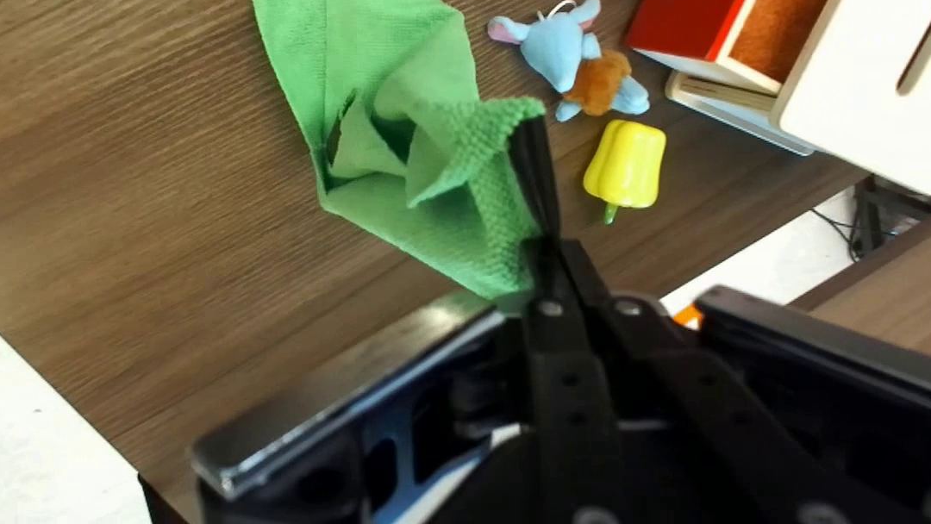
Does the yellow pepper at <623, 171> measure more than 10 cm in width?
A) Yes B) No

B

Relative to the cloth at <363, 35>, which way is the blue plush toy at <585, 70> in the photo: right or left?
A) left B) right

B

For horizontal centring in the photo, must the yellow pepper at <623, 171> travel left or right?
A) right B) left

B

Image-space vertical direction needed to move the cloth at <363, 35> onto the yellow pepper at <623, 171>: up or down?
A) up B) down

B

